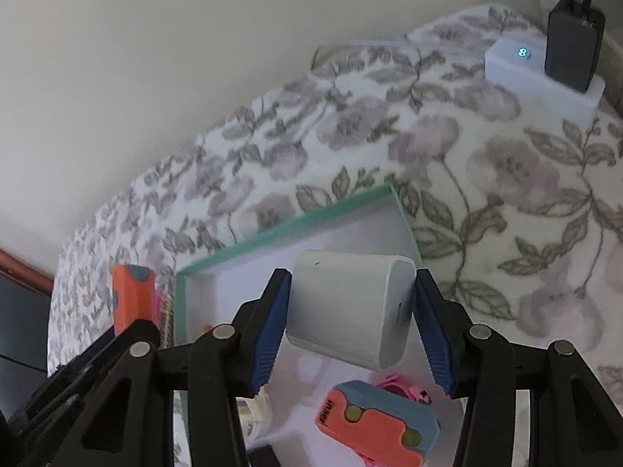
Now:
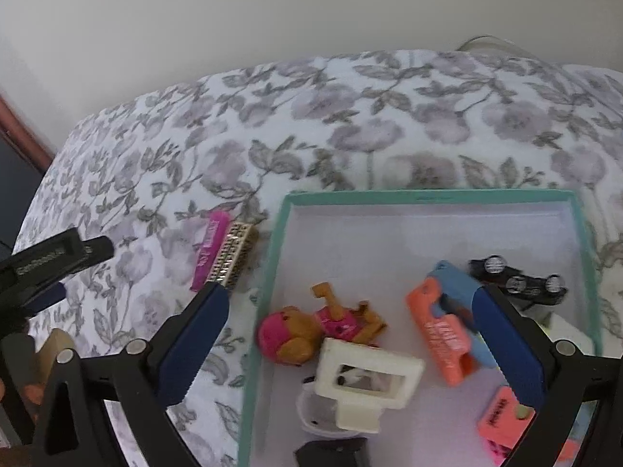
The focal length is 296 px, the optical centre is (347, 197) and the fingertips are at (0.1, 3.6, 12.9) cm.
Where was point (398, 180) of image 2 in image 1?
[250, 230]
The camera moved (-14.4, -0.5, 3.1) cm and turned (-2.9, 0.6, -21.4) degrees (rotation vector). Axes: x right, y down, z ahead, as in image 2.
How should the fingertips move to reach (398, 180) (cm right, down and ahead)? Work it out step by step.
Same point in image 1: (250, 230)
Lens distortion: small
Without the rotation = (250, 230) rotated by (2.9, -0.6, 21.4) degrees = (244, 177)
Disparity in x = 244 − 398 = -154 px
Pixels from centre = 244 − 347 = -103 px
Depth = (focal length × move right − pixels from centre × move ahead) ÷ disparity = (296 × (-14.4) − (-103) × 3.1) ÷ (-154) = (-4262.4 − (-319.3)) ÷ (-154) = -3943.1 ÷ (-154) = 25.6 cm
Right of the camera = (x − centre x) × depth ÷ focal length = (398 − 347) × 25.6 ÷ 296 = 4.4 cm
Down from the camera = (y − centre y) × depth ÷ focal length = (180 − 197) × 25.6 ÷ 296 = -1.5 cm
Offset = (right, down, depth) − fingertips = (4.4, -1.5, 25.6) − (0.1, 3.6, 12.9) = (4.3, -5.1, 12.7) cm
Is that point where the fingertips would close? no
